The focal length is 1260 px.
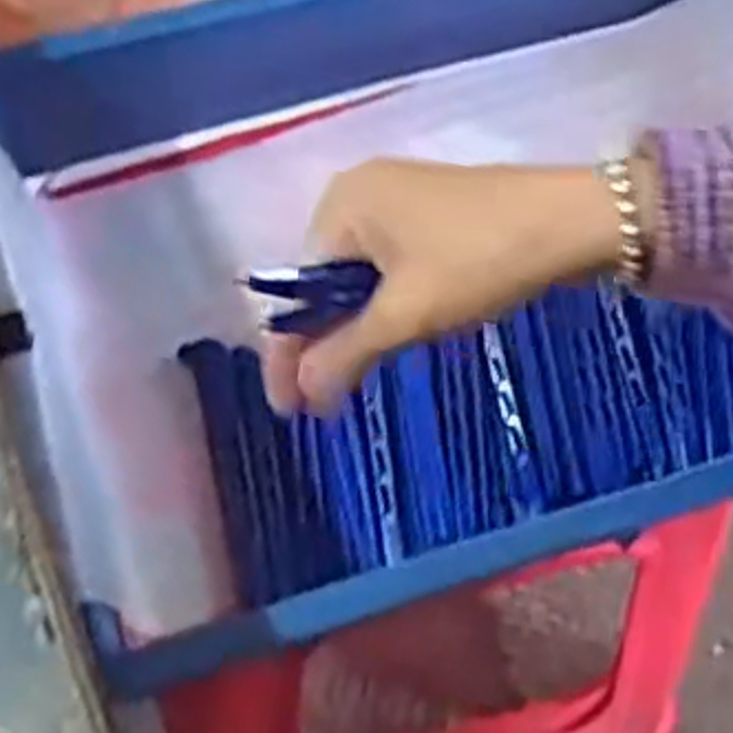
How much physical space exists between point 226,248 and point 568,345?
16.2cm

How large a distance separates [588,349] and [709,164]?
0.176 m

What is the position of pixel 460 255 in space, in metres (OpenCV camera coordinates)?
(0.029, -0.035, 0.391)

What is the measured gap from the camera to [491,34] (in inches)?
24.06

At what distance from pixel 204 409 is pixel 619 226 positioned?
23.9cm

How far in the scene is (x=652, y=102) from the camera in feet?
2.093

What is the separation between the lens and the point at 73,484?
1.668 feet

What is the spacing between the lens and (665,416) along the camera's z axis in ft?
1.741

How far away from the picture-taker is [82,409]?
0.525 meters

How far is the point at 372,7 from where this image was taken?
57.5 centimetres

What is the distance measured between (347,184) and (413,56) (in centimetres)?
23.1

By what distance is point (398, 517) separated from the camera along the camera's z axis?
509 mm

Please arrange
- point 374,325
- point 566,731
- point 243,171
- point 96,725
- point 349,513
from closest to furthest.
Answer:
point 96,725
point 374,325
point 349,513
point 243,171
point 566,731

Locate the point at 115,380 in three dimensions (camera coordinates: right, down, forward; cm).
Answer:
(-10.7, 0.6, 54.1)

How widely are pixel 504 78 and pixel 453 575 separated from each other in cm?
27.9

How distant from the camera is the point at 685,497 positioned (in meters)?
0.464

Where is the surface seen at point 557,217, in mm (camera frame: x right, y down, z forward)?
(58, -46, 382)

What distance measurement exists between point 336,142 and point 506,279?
0.236m

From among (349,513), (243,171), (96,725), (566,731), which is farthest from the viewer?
(566,731)

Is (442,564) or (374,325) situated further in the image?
(442,564)

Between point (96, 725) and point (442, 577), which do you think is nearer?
point (96, 725)

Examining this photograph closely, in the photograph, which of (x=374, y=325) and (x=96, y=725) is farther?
(x=374, y=325)

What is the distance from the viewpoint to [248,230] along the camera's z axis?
58.1cm
